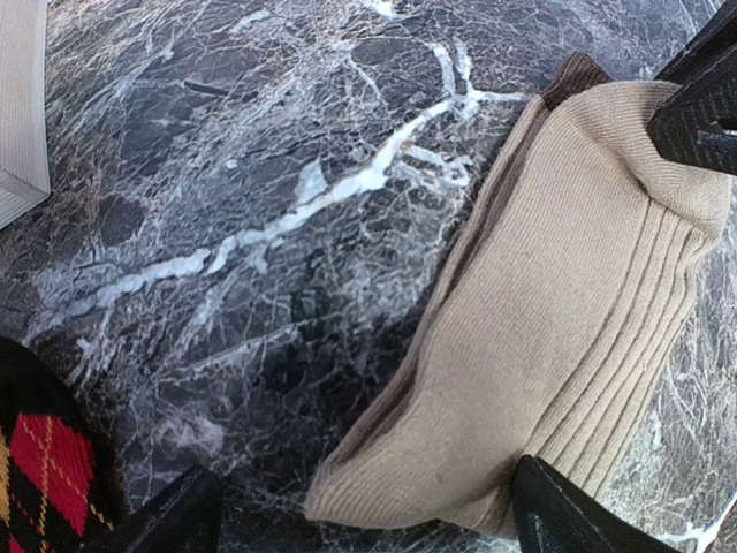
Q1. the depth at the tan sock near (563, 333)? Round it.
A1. 0.10 m

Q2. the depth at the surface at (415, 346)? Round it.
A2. 0.10 m

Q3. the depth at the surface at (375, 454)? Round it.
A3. 0.08 m

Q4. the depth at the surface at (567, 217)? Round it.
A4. 0.10 m

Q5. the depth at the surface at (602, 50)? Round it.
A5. 0.13 m

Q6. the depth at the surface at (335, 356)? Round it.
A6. 0.10 m

